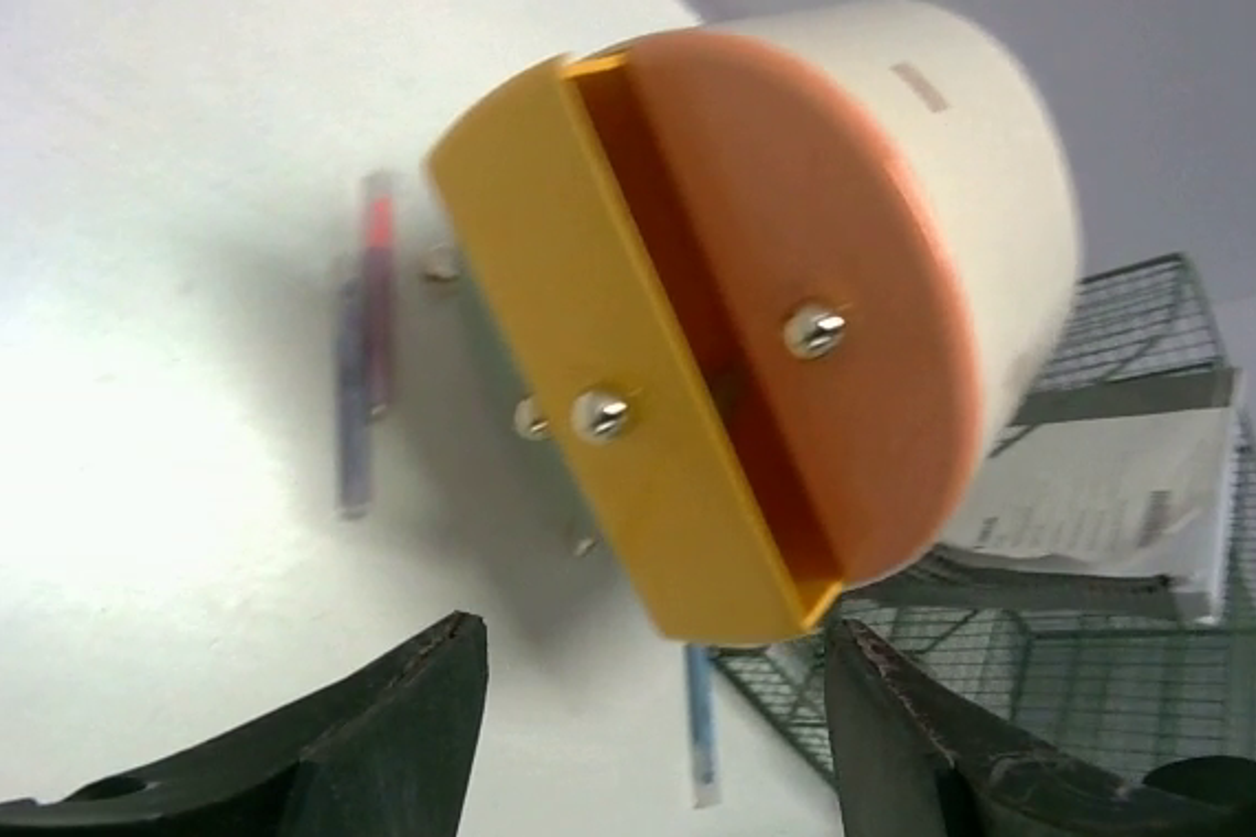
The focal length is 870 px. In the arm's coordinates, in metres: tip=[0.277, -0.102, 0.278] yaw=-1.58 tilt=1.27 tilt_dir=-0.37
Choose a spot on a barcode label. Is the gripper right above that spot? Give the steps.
Barcode label: pixel (1157, 507)
Going straight down, the gripper lands at: (145, 679)
Gap right in the picture ~ 0.416 m
Gap up in the picture ~ 0.105 m
Picture right, in the arm's axes = (cos(yaw), sin(yaw)) = (cos(-1.58), sin(-1.58)) = (-0.009, -1.000)
Picture up, in the arm's axes = (-sin(yaw), cos(yaw)) = (1.000, -0.009)
Move = gap right * picture right + gap up * picture up = 0.416 * (-0.009, -1.000) + 0.105 * (1.000, -0.009) = (0.101, -0.417) m
Target = tip + move = (0.277, -0.102) + (0.101, -0.417) = (0.378, -0.519) m
Length of the move = sqrt(0.101**2 + (-0.417)**2) = 0.429 m
Lined up (within 0.02 m)? 0.429 >= 0.02, so no
